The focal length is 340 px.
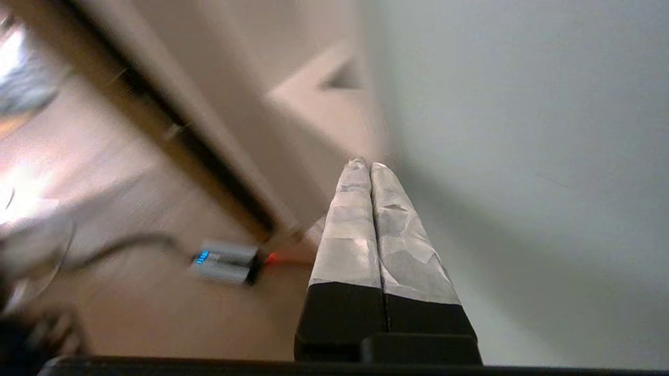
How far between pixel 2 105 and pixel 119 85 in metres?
2.831

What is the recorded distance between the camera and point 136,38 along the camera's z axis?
1.657 feet

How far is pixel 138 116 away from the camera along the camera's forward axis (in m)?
0.651

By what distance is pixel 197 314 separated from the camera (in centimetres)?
103.5

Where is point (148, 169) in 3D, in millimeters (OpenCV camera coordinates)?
(-860, -87, 1518)

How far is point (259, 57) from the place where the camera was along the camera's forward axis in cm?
58.3

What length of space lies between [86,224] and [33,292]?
11.73 inches

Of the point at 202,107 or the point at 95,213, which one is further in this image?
the point at 95,213

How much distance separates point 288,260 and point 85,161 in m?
1.380

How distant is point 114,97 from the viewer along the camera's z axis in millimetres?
610

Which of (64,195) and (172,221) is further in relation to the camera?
(64,195)

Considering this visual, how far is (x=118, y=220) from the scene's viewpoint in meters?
1.374

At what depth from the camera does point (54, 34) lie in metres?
0.522

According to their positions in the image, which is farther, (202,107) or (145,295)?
(145,295)

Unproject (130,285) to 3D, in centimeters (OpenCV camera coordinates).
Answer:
(-72.3, 33.7, 116.5)

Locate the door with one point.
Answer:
(522,104)

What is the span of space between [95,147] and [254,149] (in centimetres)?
153.6

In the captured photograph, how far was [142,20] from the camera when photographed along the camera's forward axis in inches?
18.31
